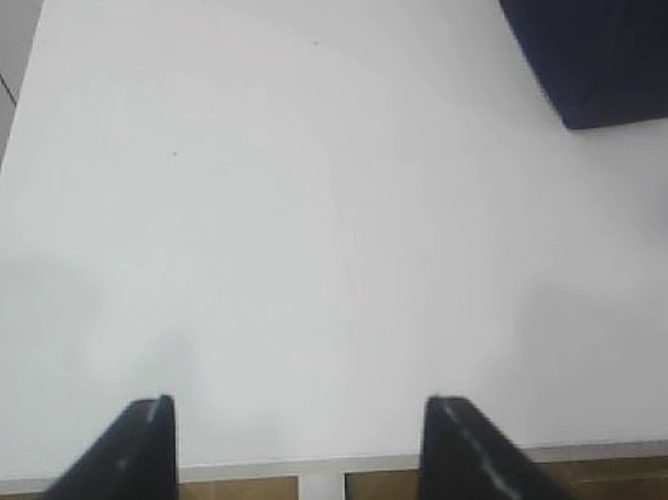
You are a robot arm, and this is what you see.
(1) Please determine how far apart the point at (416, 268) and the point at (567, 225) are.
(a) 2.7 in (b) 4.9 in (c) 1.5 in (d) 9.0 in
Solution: (a)
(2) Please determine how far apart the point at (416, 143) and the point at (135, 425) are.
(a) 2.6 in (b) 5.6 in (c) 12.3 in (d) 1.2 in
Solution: (c)
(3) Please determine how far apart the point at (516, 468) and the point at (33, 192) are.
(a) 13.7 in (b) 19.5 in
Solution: (a)
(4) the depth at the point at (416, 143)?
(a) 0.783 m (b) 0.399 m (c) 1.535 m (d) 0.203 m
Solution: (b)
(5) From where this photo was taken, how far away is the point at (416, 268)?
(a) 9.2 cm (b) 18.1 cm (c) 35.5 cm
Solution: (c)
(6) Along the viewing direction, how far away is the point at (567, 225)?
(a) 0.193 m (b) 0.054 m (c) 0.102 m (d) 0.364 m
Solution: (d)
